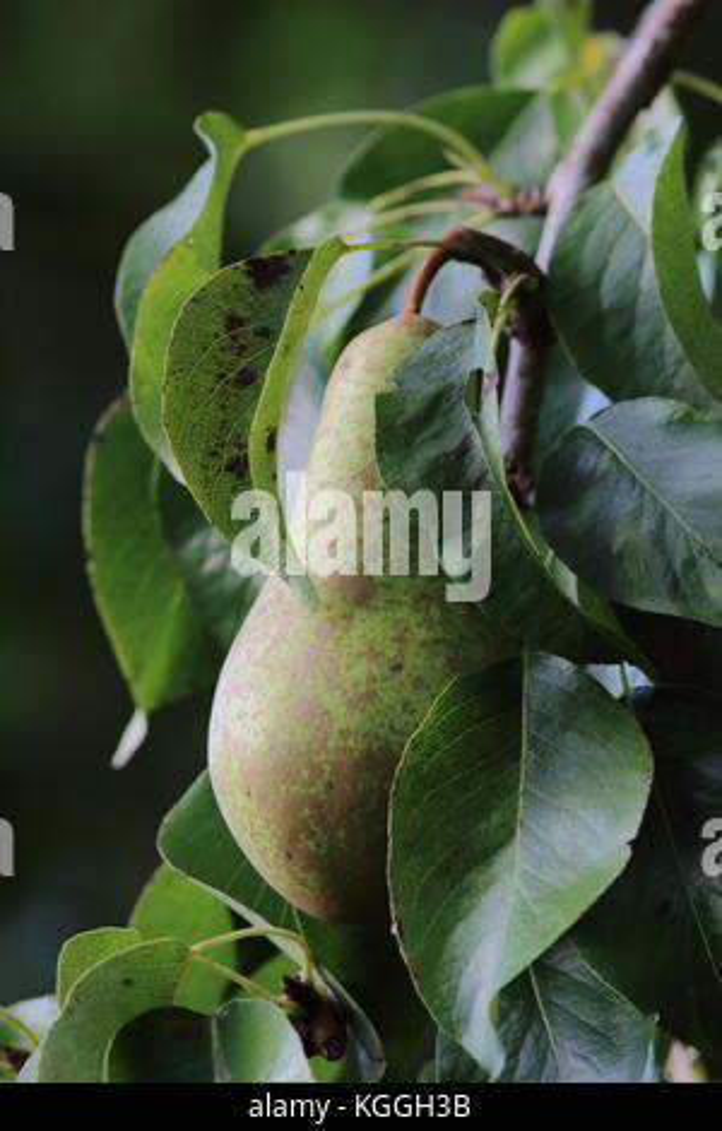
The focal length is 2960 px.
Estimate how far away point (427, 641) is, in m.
0.512
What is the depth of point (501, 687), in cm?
51.0
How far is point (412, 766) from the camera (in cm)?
49.4
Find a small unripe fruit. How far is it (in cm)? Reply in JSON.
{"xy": [335, 677], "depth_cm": 50.8}
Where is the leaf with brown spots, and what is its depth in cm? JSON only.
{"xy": [239, 371], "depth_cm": 51.0}
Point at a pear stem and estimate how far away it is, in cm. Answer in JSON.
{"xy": [472, 253], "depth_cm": 56.7}
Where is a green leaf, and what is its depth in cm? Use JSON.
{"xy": [506, 828], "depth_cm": 49.5}
